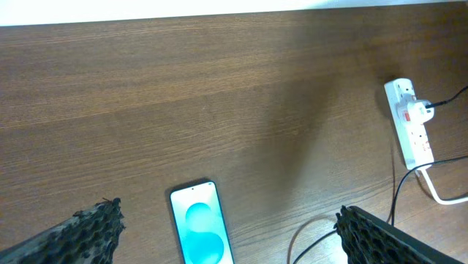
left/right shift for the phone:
48 millimeters to the left
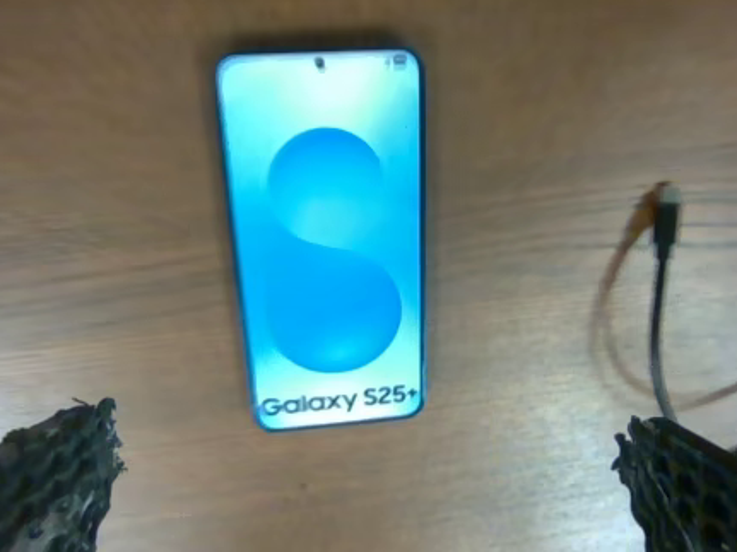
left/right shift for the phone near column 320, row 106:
21 millimeters to the left
